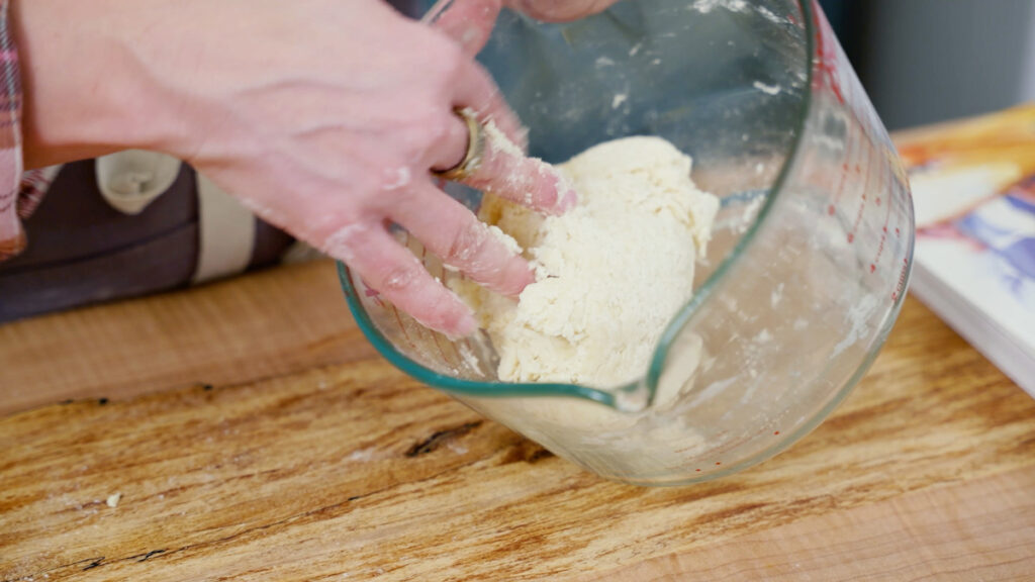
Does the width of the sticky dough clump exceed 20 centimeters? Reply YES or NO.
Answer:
NO.
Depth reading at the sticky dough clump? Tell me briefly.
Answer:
51.8 centimeters or so.
